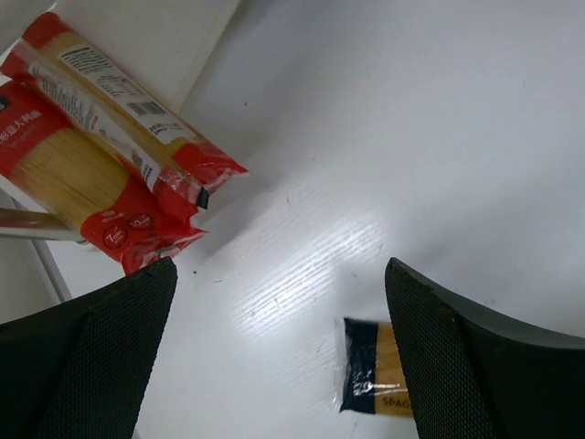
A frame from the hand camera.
- range to point (531, 19): 333 mm
- point (57, 342) depth: 75 mm
- point (552, 49) distance from lens: 326 mm
- lens-to-point (402, 350) distance: 124 mm
- point (516, 210) depth: 322 mm
- 3D distance between point (402, 350) and point (552, 49): 350 mm
